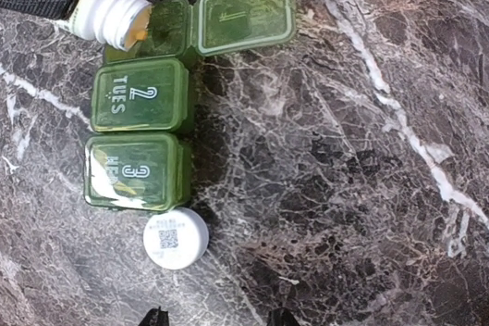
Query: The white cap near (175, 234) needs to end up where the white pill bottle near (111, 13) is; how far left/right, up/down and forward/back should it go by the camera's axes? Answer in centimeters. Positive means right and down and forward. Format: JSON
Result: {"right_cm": -2.2, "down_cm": -8.3, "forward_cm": -2.2}
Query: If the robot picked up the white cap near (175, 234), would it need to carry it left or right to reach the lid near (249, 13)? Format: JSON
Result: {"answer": "right"}
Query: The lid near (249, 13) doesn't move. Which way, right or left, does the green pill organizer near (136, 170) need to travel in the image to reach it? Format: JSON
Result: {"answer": "right"}
